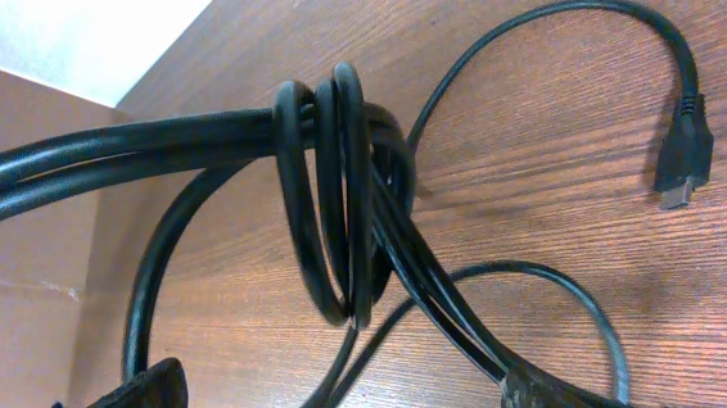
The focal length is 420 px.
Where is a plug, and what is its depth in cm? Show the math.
Pixel: (686, 153)
Edge pixels: (677, 206), (693, 96)
Apparent size = sqrt((693 - 677)^2 + (206 - 96)^2) = 111 px
Real size ≈ 5.0 cm
Distance from the camera = focal length * real size / apparent size = 420 * 5.0 / 111 = 18.9 cm
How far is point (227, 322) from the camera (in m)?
0.43
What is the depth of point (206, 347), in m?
0.46
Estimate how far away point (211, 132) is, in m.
0.09
